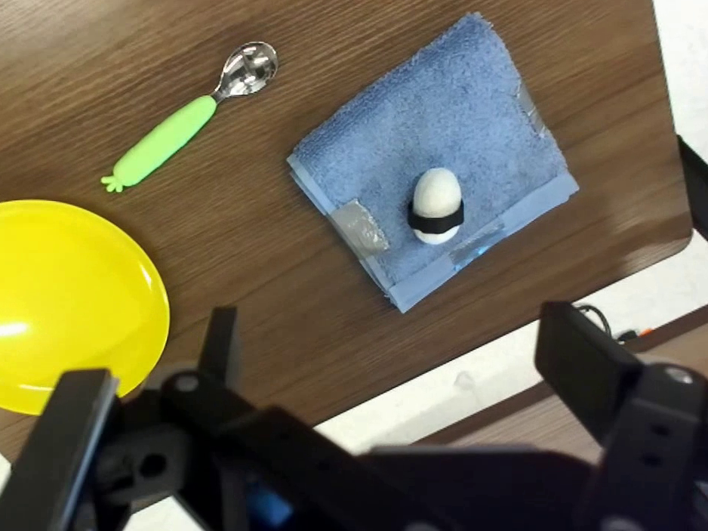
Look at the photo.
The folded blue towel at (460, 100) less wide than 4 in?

no

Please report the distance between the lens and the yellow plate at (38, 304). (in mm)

436

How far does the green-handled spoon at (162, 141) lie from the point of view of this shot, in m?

0.387

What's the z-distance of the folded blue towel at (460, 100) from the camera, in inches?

15.6

